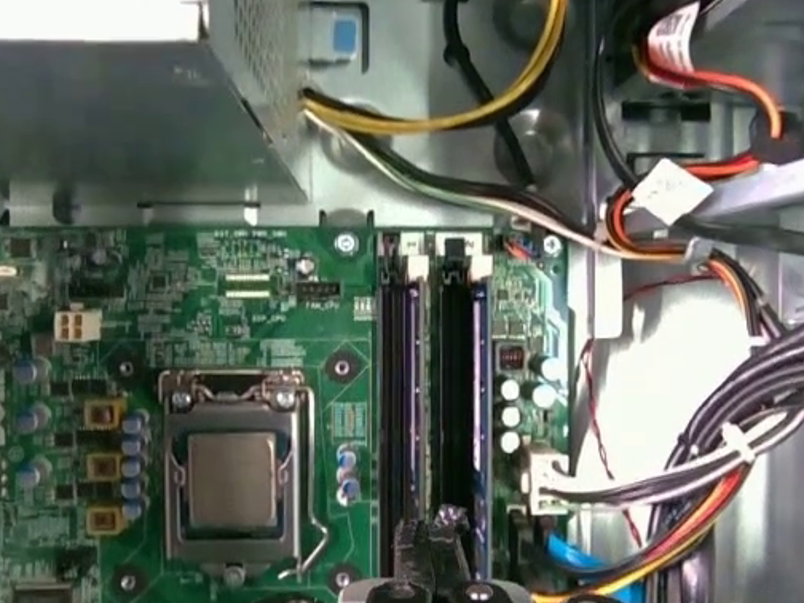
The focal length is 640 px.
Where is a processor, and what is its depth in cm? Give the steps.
Location: (232, 482)
Opposite edges: (232, 433), (232, 532)
Apparent size = 532 - 433 = 99 px
Actual size ≈ 3.4 cm
Distance = focal length * actual size / apparent size = 640 * 3.4 / 99 = 22.0 cm
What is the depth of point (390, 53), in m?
0.23
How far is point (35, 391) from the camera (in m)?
0.22
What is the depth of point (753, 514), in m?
0.25
